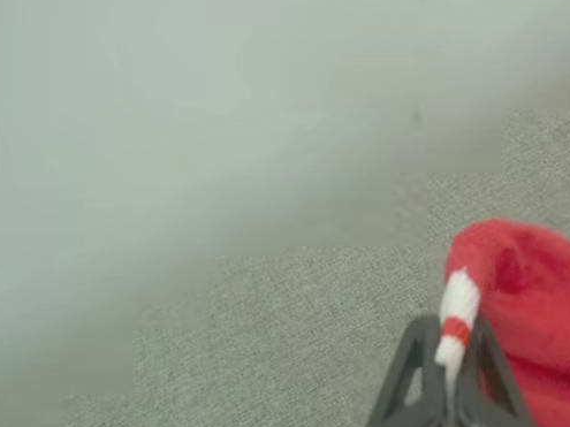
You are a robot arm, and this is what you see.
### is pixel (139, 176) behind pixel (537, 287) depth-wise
Yes.

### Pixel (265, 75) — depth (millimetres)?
384 mm.

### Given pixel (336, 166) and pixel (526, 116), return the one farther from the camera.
Pixel (336, 166).

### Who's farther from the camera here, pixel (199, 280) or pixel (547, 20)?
Pixel (547, 20).

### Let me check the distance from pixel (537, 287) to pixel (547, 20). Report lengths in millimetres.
375 mm.

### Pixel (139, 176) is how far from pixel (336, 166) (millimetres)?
136 mm.

